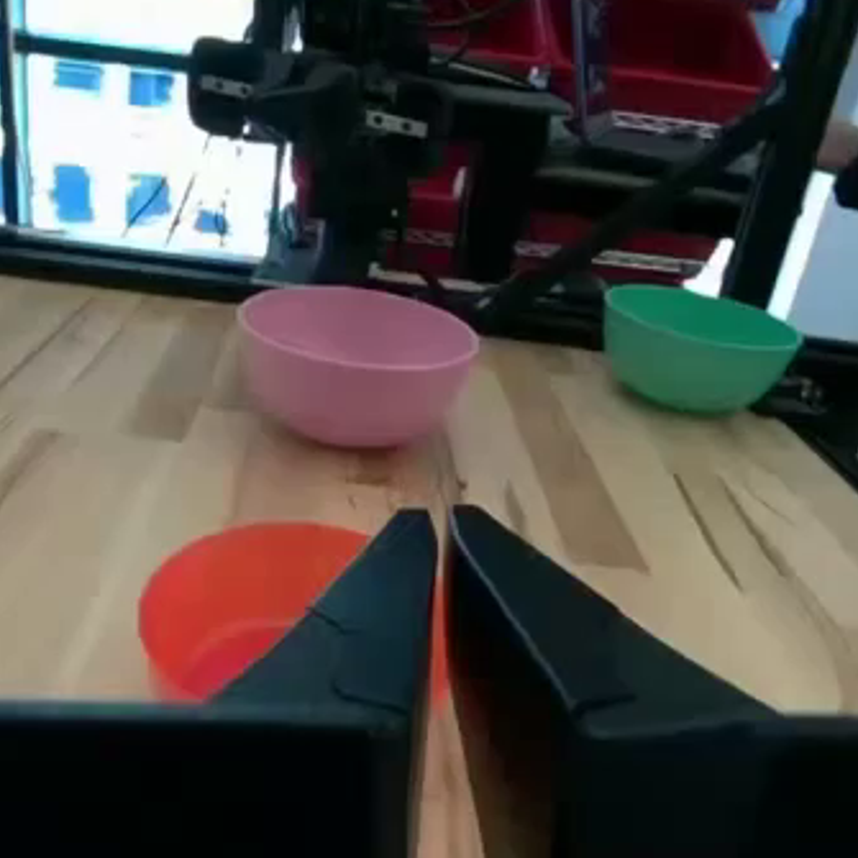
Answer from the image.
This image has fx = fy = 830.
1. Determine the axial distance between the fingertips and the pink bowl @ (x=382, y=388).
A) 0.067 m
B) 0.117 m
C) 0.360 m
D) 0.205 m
C
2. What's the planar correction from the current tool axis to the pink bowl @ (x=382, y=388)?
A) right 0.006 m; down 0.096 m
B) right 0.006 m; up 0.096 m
A
